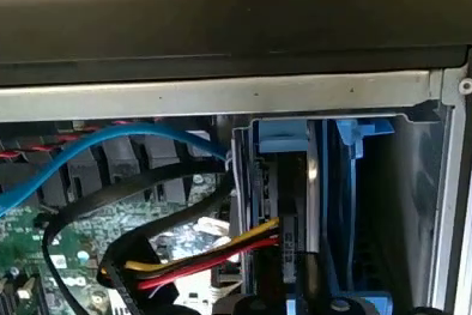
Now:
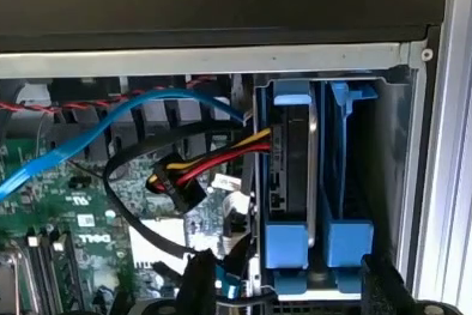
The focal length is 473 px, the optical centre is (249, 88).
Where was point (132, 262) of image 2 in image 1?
[110, 308]
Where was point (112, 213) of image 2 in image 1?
[85, 255]
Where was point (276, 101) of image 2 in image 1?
[262, 147]
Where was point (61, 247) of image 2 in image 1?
[27, 294]
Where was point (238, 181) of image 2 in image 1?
[226, 225]
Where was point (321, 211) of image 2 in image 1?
[325, 273]
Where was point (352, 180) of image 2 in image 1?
[364, 229]
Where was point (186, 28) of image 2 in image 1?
[132, 55]
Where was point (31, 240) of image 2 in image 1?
out of view
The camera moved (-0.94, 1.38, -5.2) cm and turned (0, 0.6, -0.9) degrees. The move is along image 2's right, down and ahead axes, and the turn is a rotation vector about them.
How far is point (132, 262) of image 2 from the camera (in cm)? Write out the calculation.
In image 1: (110, 308)
Lens distortion: small
With the camera's turn undone = (110, 308) rotated by (0, -0.6, 0.9) degrees = (101, 306)
Parallax in y = 306 - 262 = 44 px
Pixels from centre = 306 - 88 = 218 px
Depth = (focal length * move down - pixels from centre * move ahead) / parallax = (473 * 1.38 - 218 * (-5.2)) / 44 = (652.74 - (-1133.6)) / 44 = 1786.34 / 44 = 40.6 cm
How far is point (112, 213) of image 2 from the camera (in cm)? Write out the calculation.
In image 1: (85, 255)
Lens distortion: small
With the camera's turn undone = (85, 255) rotated by (0, -0.6, 0.9) degrees = (77, 253)
Parallax in y = 253 - 213 = 40 px
Pixels from centre = 253 - 88 = 165 px
Depth = (focal length * move down - pixels from centre * move ahead) / parallax = (473 * 1.38 - 165 * (-5.2)) / 40 = (652.74 - (-858)) / 40 = 1510.74 / 40 = 37.8 cm
